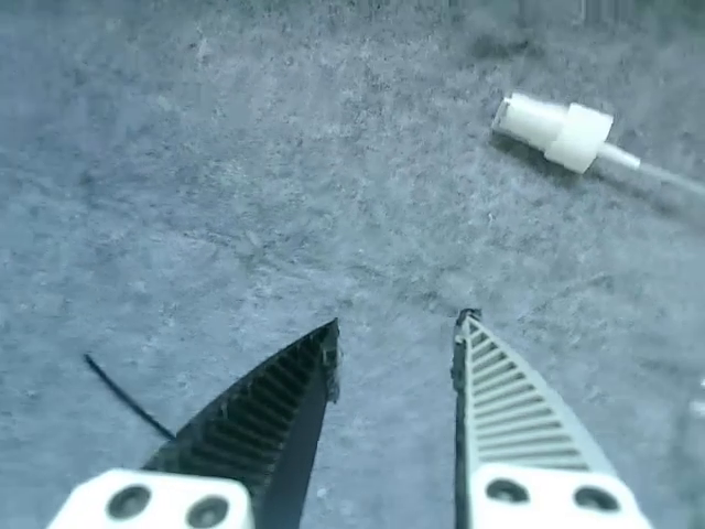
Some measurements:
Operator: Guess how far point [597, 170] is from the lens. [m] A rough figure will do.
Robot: 0.21 metres.
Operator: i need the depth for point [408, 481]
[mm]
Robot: 210 millimetres.
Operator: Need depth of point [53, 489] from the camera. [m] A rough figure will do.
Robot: 0.22 metres.
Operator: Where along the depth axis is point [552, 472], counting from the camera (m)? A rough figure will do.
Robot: 0.08 metres.
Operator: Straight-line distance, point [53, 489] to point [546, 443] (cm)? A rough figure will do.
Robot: 23 centimetres.
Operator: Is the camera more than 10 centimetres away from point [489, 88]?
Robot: Yes.
